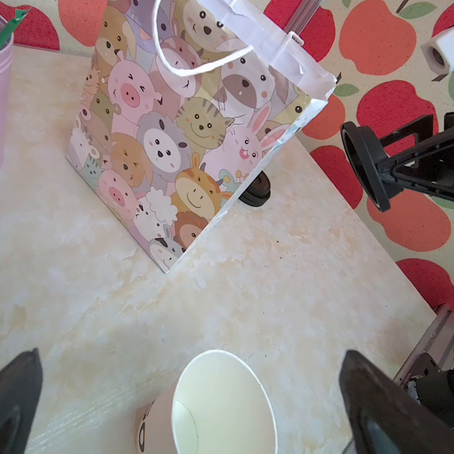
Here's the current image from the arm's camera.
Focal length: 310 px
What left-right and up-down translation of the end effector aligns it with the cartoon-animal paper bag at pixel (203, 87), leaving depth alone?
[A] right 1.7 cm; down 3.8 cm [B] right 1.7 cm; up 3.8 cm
B
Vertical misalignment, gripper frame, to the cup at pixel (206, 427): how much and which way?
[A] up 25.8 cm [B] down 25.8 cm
B
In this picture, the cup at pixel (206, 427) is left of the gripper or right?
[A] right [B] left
A
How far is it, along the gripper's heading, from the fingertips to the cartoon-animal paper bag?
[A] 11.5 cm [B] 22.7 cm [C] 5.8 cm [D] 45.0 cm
B
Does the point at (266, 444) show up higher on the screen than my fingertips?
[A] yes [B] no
B
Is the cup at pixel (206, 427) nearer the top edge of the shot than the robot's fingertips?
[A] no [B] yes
A
